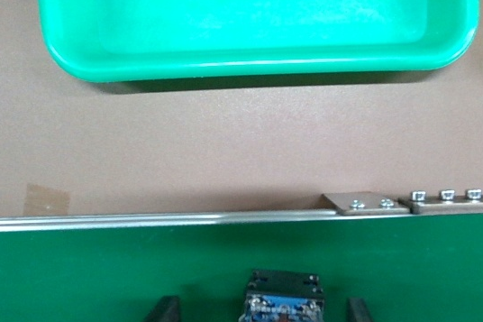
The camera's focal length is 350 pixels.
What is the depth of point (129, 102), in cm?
22.8
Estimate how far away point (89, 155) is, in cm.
23.2
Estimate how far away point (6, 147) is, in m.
0.23
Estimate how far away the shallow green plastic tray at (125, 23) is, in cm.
20.1
